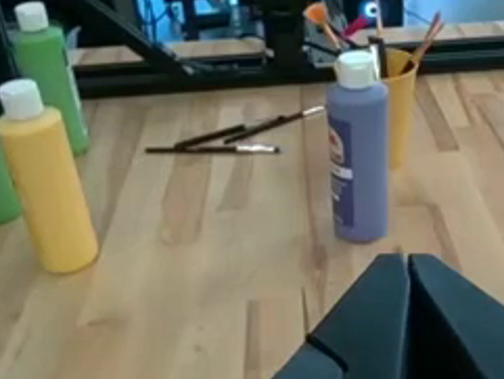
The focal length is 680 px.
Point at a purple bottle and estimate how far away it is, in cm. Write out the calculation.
Location: (354, 97)
Opposite edges: (331, 146), (387, 146)
Apparent size = 387 - 331 = 56 px
Real size ≈ 4.6 cm
Distance = focal length * real size / apparent size = 680 * 4.6 / 56 = 55.9 cm
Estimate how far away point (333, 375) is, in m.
0.067
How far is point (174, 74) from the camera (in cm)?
87.8
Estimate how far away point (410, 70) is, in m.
0.644
